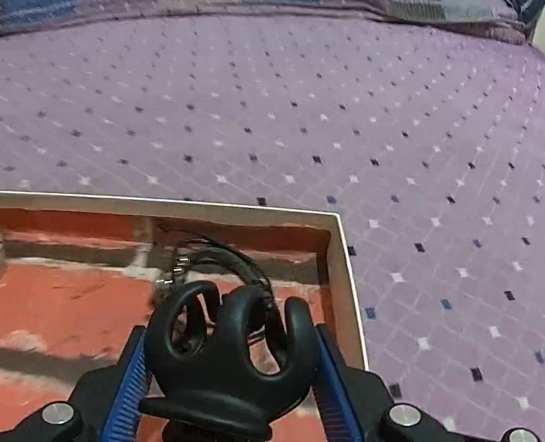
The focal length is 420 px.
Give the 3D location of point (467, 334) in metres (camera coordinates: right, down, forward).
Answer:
(0.119, 0.067, 0.226)

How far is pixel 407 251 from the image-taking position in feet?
0.904

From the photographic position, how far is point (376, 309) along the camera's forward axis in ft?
0.778

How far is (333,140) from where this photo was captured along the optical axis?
37.8cm

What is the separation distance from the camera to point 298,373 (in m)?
0.096

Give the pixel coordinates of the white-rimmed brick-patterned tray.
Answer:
(351, 276)

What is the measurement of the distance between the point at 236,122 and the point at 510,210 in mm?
264

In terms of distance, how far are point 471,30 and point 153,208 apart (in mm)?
955

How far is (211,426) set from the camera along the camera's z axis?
81 millimetres

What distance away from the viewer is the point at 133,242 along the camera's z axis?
9.97 inches

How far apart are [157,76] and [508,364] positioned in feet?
1.519

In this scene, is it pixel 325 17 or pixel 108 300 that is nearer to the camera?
pixel 108 300

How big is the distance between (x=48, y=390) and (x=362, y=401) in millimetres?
163

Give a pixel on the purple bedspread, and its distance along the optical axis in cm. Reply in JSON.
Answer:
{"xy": [496, 142], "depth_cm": 42.1}

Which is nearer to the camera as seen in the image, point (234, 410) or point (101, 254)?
point (234, 410)

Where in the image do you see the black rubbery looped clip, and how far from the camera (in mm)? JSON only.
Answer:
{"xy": [227, 350], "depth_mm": 95}

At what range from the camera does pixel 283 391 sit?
0.092 metres

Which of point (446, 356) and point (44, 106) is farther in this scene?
point (44, 106)

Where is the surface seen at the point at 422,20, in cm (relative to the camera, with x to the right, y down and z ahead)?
(35.5, -45.8, 83.7)

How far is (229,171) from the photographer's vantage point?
1.058 ft
